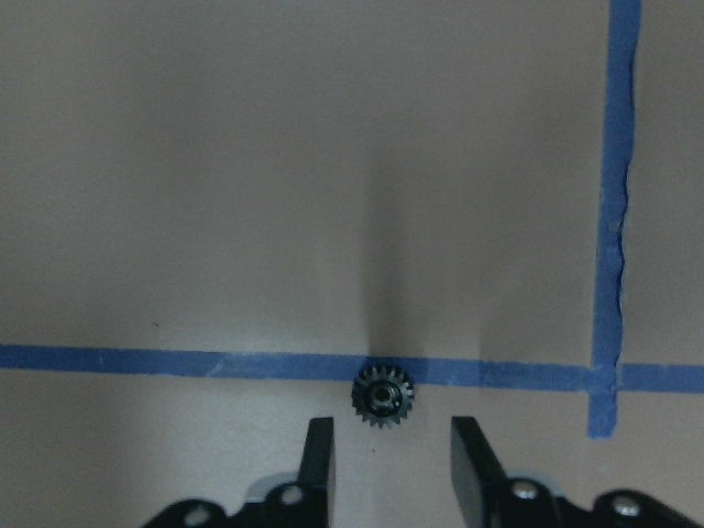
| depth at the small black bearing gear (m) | 0.18 |
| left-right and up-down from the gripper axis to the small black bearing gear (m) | left 0.00, up 0.01 |
